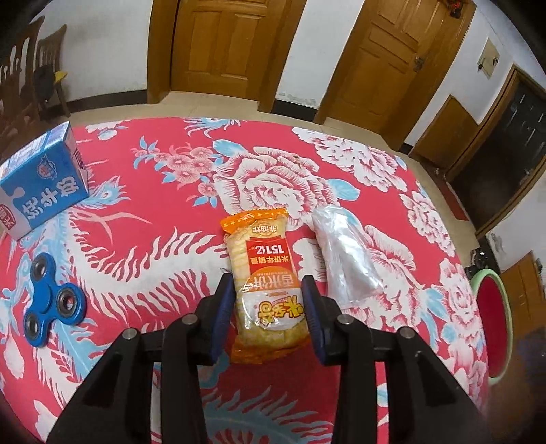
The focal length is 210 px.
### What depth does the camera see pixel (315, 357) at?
112 millimetres.

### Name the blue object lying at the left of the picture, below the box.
A blue fidget spinner.

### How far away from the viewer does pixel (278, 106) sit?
1420 millimetres.

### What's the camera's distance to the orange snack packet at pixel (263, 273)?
113 millimetres.

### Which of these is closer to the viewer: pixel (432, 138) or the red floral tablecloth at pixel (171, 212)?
The red floral tablecloth at pixel (171, 212).

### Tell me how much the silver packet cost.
The photo can't show what the silver packet cost.

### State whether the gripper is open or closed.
The gripper is open, with a gap between its black fingers.

